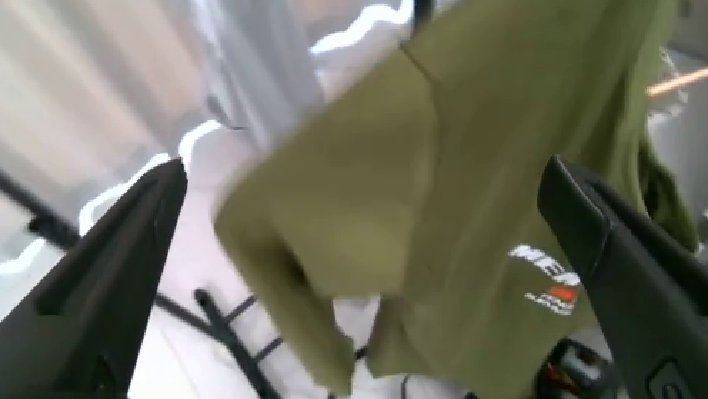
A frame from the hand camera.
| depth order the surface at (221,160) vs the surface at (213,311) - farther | the surface at (221,160) |
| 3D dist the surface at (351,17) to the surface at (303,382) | 4.2 ft |
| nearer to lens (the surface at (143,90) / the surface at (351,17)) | the surface at (143,90) |
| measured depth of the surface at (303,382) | 3.8 ft |
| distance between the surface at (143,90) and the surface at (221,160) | 1.1 ft |
